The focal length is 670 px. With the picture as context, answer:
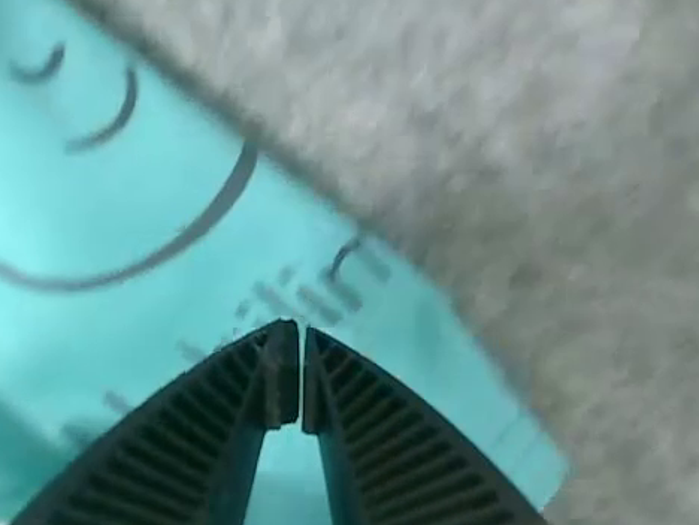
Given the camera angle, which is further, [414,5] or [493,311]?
[493,311]

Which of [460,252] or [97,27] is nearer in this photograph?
[97,27]

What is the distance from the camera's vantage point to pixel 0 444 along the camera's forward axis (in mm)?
144

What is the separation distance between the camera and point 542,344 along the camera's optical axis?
0.509 feet

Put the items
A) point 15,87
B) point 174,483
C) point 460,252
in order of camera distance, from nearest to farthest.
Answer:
point 174,483
point 15,87
point 460,252

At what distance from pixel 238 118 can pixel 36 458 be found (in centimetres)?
8.4

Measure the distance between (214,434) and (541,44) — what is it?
95 mm

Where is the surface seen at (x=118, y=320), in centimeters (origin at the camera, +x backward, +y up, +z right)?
(-13.6, -1.2, -4.6)

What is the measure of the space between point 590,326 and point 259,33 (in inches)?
3.80

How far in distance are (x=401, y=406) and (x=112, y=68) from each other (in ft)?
0.255

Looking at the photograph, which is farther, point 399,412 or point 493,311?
point 493,311

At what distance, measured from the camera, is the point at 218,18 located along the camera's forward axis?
0.126 meters

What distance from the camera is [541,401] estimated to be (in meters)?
0.160

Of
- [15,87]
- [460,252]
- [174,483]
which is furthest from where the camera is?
[460,252]

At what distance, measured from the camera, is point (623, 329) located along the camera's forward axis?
0.155 m

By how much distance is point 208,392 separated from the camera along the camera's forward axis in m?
0.108

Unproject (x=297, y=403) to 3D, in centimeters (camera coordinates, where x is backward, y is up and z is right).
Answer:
(-12.4, -2.6, -0.9)

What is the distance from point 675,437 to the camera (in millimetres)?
166

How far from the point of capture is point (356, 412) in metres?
0.107

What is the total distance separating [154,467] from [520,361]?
92 millimetres

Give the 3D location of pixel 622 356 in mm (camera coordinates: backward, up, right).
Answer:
(-157, -22, 63)

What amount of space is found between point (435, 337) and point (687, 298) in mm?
59

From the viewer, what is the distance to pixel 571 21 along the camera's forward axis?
0.130m
